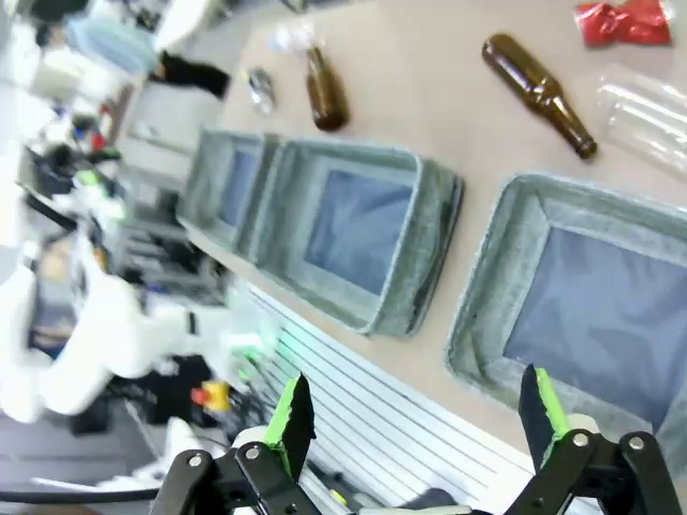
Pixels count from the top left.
(1) At what distance from the camera does the red can at (623, 21) appear?
Solution: Approximately 28.5 cm.
(2) Check whether point (359, 303) lies at a greater depth than point (639, 96). (yes/no)
Solution: Yes.
(3) Figure out whether point (614, 120) or point (136, 459) is nearer the camera.
Solution: Point (614, 120).
(4) Determine the distance from the red can at (623, 21) to point (639, 96).
Solution: Approximately 8.9 cm.
(5) Is the separation between point (446, 444) and the camera under 100 cm? (yes/no)
Solution: Yes.
(6) Depth estimate for point (382, 384), please.
Solution: Approximately 68.0 cm.
(7) Tell me how far it is between point (136, 459) and point (614, 120).
Solution: Approximately 355.7 cm.
(8) How far from the camera would you say point (478, 473) is?
Solution: Approximately 51.3 cm.
